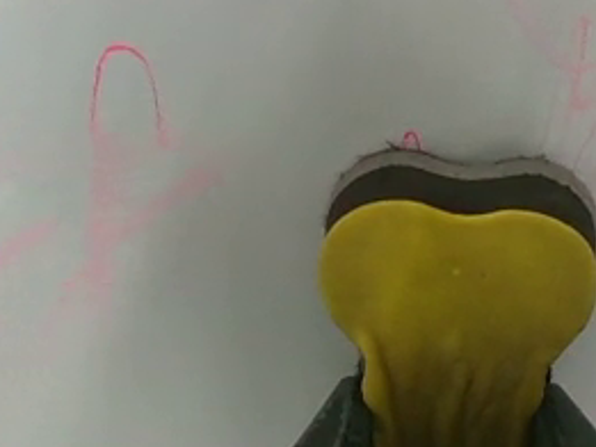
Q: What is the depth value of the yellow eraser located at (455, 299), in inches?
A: 4.7in
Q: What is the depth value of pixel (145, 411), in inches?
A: 6.6in
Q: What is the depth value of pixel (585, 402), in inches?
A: 6.4in
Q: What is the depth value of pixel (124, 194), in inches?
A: 6.0in
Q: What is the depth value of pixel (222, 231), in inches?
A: 6.1in
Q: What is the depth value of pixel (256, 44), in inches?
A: 5.6in
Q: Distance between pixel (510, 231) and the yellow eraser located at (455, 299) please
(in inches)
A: 0.5in
